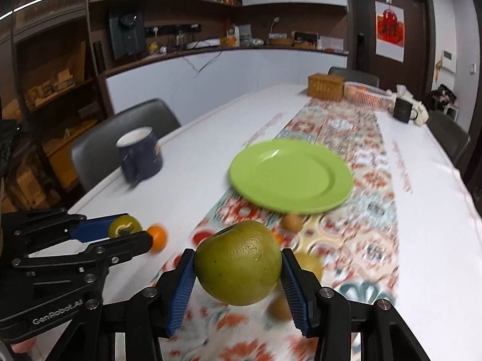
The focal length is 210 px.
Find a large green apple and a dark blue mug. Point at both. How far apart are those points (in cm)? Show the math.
Large green apple: at (237, 263), depth ≈ 9.3 cm
Dark blue mug: at (139, 149), depth ≈ 34.7 cm
Offset in the image plane ≈ 22.1 cm
Depth offset = 34.7 - 9.3 = 25.4 cm
Total distance = sqrt(offset in the image plane^2 + depth offset^2) = sqrt(22.1^2 + 25.4^2) = 33.7 cm
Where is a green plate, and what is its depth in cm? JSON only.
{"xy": [283, 175], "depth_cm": 35.7}
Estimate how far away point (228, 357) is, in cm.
15.5
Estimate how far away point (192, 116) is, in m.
1.274
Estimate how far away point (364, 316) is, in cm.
6.0
